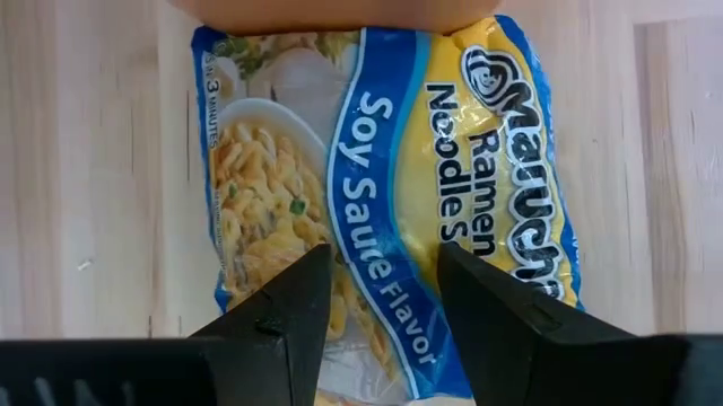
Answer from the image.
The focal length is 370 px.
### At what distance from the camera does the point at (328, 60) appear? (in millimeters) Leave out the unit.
99

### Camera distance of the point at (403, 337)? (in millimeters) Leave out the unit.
97

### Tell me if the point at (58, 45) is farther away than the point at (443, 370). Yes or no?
Yes

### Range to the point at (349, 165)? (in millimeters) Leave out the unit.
96

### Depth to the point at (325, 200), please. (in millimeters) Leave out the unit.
97

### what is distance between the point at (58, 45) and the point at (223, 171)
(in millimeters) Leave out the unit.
106

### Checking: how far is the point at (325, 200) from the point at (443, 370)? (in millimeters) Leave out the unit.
55

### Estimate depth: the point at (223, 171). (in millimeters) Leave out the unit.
103

